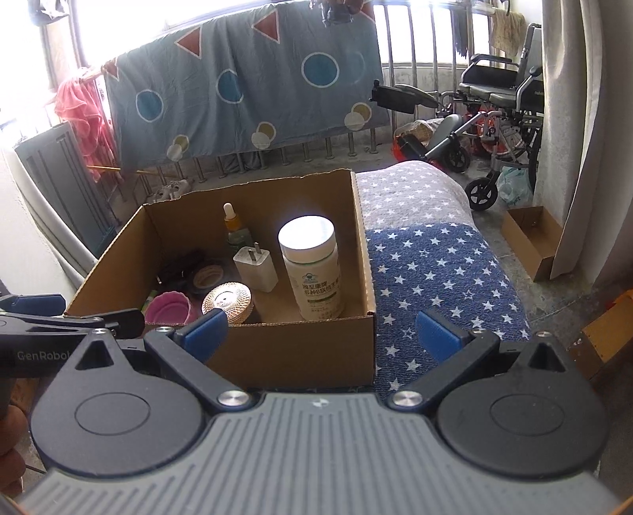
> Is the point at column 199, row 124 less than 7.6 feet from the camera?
yes
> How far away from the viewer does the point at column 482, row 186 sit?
4.2 feet
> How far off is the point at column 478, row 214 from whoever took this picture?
4.3 feet
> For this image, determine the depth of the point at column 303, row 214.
1.3 feet
